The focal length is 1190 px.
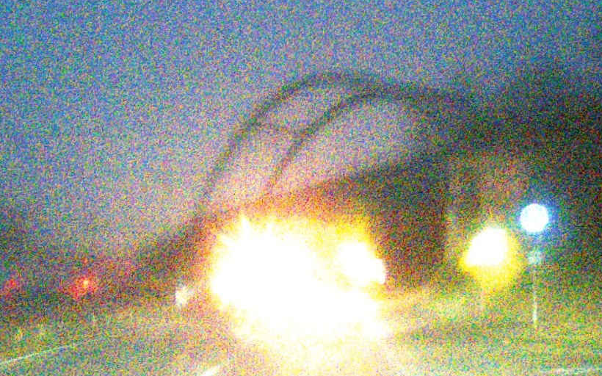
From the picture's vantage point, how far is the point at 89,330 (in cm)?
3198

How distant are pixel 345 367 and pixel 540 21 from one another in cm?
900

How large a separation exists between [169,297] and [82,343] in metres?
22.9

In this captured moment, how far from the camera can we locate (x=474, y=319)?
35838mm

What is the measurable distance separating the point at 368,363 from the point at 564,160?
6718mm

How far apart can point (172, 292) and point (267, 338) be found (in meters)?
26.0

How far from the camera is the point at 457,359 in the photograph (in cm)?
3579

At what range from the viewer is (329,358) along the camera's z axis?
25800mm

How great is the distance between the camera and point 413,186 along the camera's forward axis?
3640cm

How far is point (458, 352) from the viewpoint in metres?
35.9

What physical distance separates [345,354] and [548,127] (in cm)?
720

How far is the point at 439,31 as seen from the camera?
119ft

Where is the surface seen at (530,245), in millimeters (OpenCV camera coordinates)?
(5449, 1309, 28021)

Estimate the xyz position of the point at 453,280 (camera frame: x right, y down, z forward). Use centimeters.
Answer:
(466, 268, 3605)

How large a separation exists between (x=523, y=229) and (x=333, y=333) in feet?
18.0

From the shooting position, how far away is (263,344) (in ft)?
84.8

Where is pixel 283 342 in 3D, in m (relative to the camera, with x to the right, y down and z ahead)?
(-0.40, 3.24, 26.01)

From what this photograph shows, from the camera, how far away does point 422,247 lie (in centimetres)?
3621
